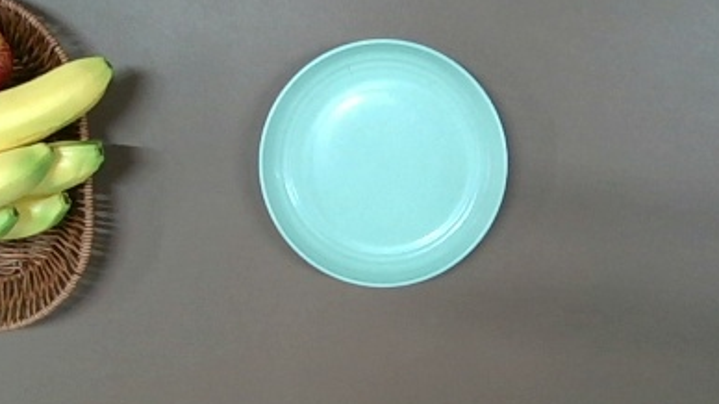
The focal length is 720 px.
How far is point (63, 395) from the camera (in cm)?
63.9
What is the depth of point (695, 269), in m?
0.620
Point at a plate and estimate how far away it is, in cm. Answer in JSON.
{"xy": [380, 143], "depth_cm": 59.2}
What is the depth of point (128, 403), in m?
0.641
